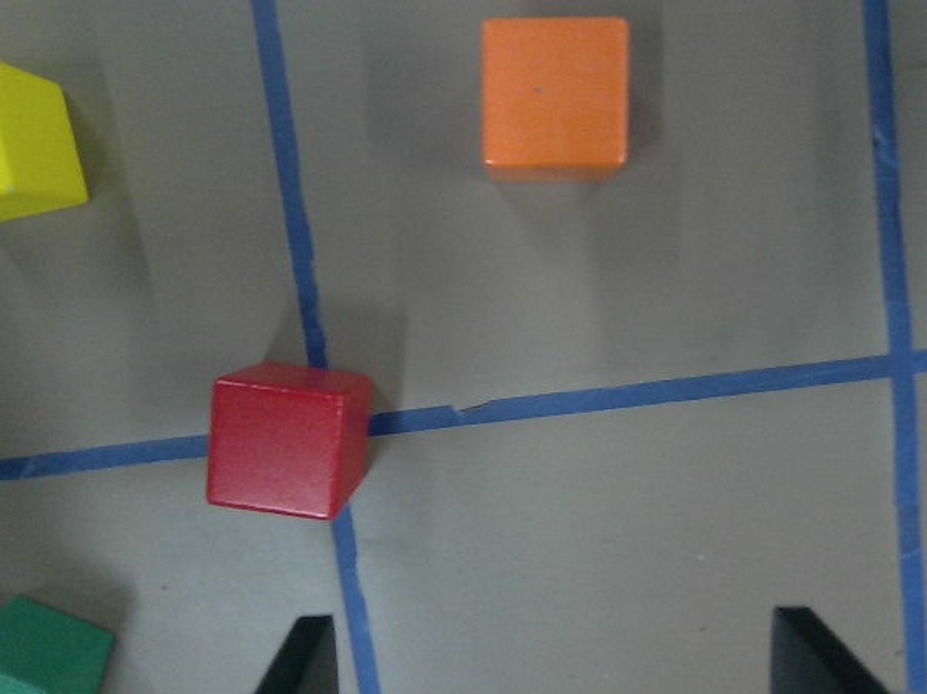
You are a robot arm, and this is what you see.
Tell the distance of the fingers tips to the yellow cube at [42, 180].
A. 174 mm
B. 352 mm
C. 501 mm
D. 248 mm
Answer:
D
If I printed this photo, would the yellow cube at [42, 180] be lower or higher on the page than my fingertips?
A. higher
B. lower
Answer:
A
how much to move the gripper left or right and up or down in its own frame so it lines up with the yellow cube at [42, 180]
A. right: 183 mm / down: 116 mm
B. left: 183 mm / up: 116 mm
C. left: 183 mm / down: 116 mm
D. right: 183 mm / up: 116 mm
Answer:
B
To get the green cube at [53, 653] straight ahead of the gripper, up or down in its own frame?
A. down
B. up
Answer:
A
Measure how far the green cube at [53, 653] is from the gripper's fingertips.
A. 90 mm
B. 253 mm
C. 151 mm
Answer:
B
